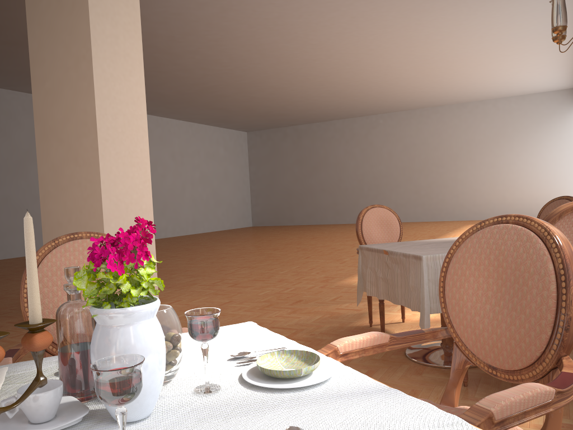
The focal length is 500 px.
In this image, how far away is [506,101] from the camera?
53.2ft

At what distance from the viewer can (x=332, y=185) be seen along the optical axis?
19304 millimetres

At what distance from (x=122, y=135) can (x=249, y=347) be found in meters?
4.21

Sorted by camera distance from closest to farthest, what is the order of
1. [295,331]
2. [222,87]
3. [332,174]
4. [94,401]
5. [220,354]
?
[94,401]
[220,354]
[295,331]
[222,87]
[332,174]

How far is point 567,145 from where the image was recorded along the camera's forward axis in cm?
1548

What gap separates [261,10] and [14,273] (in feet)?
20.0

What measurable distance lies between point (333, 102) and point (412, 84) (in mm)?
2805

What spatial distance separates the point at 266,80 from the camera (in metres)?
12.3

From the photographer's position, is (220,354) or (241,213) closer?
(220,354)

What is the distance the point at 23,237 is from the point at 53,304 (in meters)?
12.0

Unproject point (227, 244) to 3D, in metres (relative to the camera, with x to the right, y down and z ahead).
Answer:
(-1.48, 0.58, 12.40)

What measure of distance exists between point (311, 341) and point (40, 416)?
2.87 m

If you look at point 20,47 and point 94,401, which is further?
point 20,47

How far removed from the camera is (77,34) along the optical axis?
4.63 meters

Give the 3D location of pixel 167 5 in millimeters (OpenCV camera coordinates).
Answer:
(-1783, -3210, 7406)

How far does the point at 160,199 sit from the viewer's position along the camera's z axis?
16.3 m

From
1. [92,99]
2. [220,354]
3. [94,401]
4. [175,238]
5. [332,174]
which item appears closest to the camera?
[94,401]

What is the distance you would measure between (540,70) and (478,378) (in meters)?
12.5

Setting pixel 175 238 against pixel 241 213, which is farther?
pixel 241 213

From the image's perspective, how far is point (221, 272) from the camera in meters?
7.26

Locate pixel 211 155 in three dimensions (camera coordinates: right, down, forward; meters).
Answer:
(-2.85, -2.46, 18.77)

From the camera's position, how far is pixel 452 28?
9.12 metres

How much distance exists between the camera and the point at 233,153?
20.1 metres
